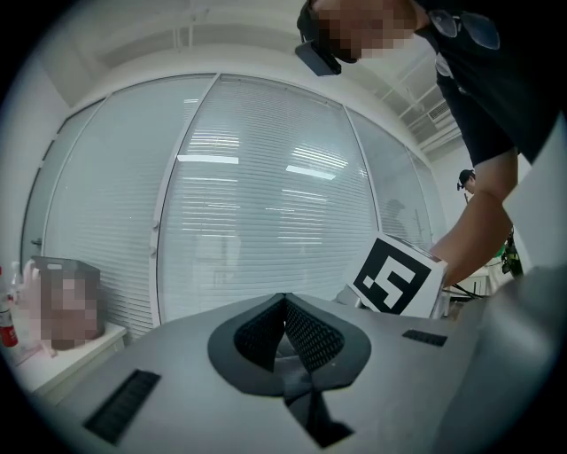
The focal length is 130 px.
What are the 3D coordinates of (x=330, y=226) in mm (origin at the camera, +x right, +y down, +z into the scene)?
(224, -4, 626)

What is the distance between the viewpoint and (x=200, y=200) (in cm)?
45.7

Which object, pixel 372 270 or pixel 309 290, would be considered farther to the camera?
pixel 309 290

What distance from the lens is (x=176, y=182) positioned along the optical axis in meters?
0.432

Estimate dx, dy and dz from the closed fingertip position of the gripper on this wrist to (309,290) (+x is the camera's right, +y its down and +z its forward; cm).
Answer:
(10.3, 21.7, 42.7)

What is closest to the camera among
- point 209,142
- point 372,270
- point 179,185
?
point 372,270

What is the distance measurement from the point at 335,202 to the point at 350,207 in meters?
0.105

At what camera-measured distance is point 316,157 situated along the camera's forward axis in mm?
684

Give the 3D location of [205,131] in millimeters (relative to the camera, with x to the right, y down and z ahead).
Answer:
(-378, -461, 506)

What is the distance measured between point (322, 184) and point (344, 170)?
8.45 inches

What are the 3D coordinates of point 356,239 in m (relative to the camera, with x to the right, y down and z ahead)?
(0.392, 0.067, 0.665)

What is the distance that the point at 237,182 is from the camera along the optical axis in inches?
20.40

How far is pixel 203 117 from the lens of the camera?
51.4cm

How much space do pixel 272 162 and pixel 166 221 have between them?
0.509 meters

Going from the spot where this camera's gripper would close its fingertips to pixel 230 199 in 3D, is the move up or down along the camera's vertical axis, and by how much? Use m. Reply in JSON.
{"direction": "up", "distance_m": 0.165}

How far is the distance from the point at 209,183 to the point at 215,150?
17.0 cm

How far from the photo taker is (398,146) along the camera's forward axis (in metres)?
1.118

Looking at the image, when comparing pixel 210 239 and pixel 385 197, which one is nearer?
pixel 210 239

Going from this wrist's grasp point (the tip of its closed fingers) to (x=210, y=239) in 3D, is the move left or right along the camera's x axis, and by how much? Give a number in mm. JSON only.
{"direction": "left", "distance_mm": 273}

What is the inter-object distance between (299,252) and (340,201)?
0.358 metres

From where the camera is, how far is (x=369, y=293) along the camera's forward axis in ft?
0.318

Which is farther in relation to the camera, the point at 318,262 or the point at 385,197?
the point at 385,197

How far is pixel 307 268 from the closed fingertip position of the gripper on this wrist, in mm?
468

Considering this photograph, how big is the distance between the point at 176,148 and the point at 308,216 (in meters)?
0.669

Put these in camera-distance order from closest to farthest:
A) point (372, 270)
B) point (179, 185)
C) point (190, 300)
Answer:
point (372, 270)
point (190, 300)
point (179, 185)

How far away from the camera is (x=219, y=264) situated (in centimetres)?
44.1

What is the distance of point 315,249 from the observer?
1.905 ft
